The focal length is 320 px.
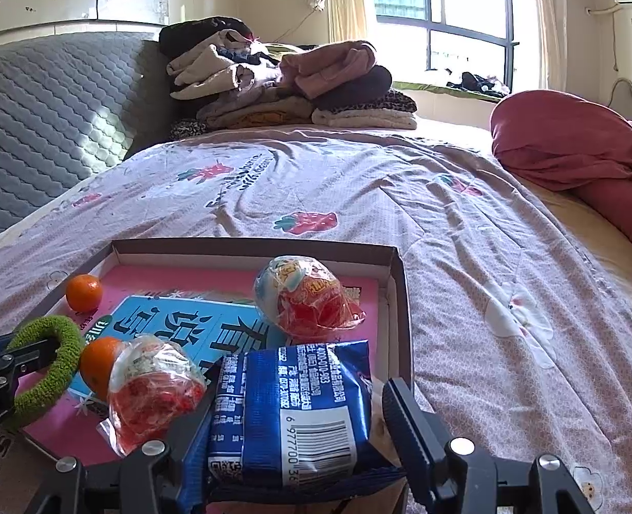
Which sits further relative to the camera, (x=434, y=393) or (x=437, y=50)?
(x=437, y=50)

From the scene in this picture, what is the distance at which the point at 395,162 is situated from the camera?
54.9 centimetres

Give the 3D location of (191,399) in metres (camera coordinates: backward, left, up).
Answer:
(-0.118, 0.054, -0.060)

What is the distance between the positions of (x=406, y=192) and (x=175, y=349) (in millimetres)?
389

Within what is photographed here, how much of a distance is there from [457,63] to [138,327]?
11.724 ft

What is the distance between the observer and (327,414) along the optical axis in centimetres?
8.8

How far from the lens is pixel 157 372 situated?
118mm

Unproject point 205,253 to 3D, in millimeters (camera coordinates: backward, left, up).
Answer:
(-288, 105, 5)

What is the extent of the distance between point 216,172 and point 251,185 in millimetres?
119

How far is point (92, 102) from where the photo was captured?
2.547 feet

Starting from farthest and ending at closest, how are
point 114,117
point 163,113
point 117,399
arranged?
1. point 163,113
2. point 114,117
3. point 117,399

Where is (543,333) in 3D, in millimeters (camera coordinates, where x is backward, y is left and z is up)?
(-196, -180, -52)

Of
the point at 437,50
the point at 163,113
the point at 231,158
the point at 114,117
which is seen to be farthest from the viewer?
the point at 437,50

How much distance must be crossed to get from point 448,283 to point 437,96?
2.66 metres

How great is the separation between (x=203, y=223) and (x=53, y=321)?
0.24 metres

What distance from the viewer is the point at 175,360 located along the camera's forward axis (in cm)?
12.9

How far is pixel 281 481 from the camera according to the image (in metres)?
0.07

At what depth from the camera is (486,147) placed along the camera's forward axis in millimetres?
822

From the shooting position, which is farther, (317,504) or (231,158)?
(231,158)

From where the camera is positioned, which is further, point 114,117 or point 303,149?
point 114,117

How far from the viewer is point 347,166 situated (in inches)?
21.30

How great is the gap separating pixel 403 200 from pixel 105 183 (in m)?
0.64

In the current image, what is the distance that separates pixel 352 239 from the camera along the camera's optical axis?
0.33 m
